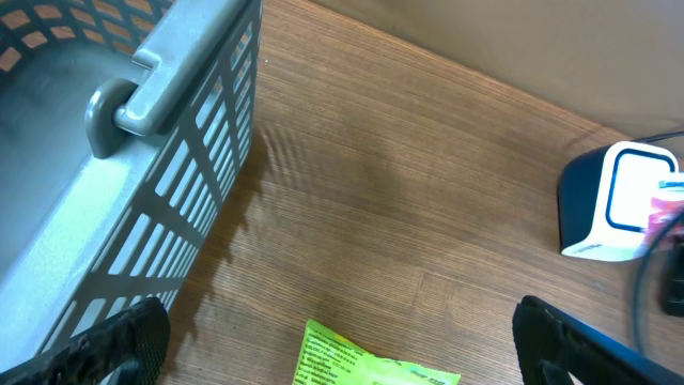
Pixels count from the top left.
The estimated depth of the surface at x=621, y=88 from the camera is 16.6 inches.
Behind the surface at x=346, y=202, at a greater camera distance, sits the surface at x=518, y=124, by 2.7 inches.
The Euclidean distance from the surface at x=346, y=202 to the surface at x=621, y=88 measures 14.5 inches.
The photo places the surface at x=279, y=294 at a depth of 13.7 inches.
